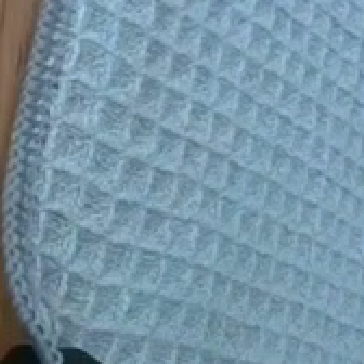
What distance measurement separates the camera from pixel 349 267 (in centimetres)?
17.5

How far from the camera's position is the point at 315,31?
0.565 ft

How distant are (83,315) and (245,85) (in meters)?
0.062

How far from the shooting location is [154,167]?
0.413 feet

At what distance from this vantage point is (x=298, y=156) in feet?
0.533

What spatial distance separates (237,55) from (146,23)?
2.5 cm

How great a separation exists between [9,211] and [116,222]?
0.065 ft

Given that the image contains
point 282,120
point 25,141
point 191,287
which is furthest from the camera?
point 282,120

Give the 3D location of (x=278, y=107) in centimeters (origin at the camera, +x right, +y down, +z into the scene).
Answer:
(1.8, -1.5, 15.8)

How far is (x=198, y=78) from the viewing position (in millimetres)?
138

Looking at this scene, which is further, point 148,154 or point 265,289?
point 265,289

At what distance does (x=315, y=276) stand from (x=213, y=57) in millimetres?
53

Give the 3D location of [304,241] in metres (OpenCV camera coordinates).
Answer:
(0.025, 0.013, 0.161)

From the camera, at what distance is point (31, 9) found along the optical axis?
0.114m

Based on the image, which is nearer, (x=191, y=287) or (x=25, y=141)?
(x=25, y=141)

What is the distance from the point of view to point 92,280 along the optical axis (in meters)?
0.112

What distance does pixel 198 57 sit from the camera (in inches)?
5.48

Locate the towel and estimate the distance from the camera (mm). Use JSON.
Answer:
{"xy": [328, 180], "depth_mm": 171}
